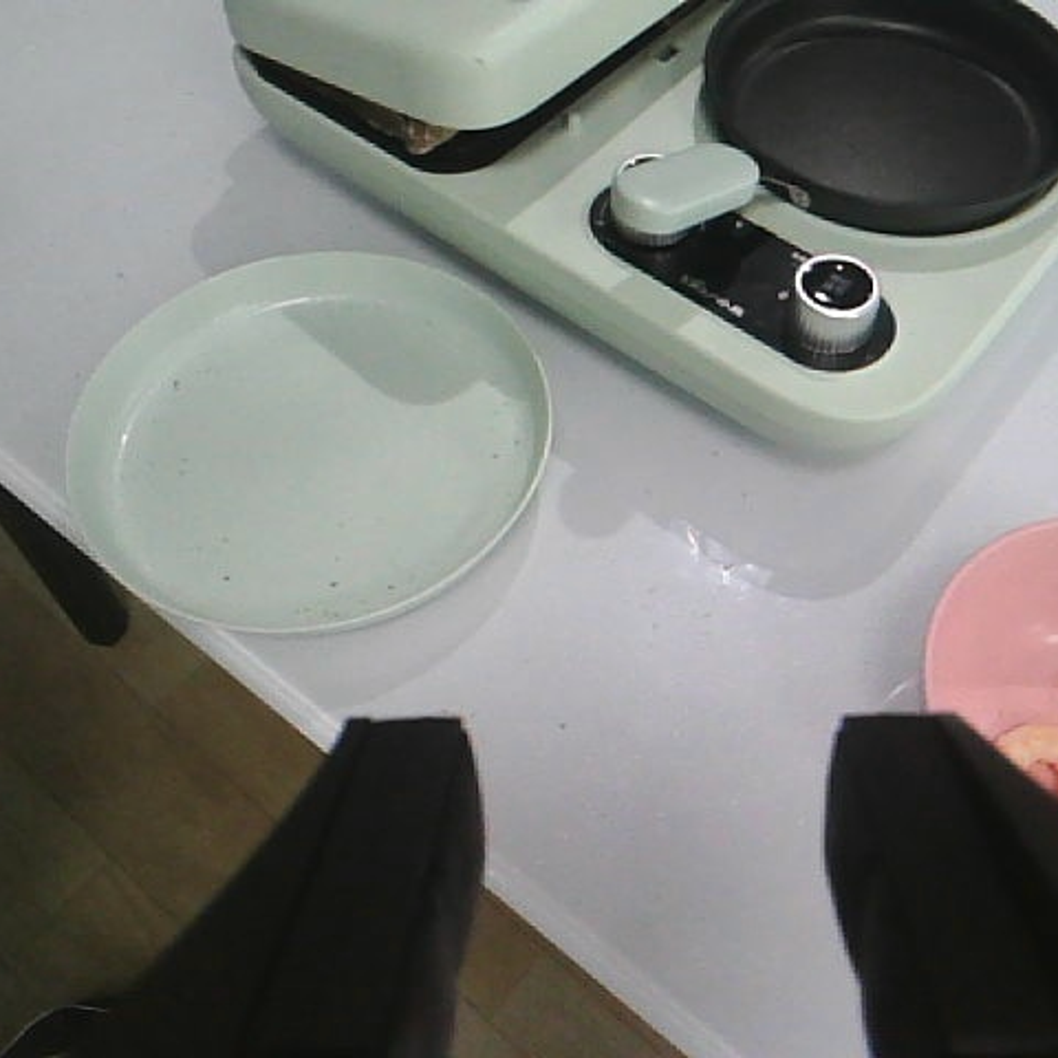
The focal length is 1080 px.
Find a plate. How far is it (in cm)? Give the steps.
Location: (309, 441)
Endpoints: (69, 441), (549, 441)
Size in the image = 549 - 69 = 480 px
Actual size ≈ 18.6 cm
Depth = focal length · actual size / size in the image = 1080 · 18.6 / 480 = 41.9 cm
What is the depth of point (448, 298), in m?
0.473
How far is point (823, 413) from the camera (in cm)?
39.2
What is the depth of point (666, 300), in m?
0.417
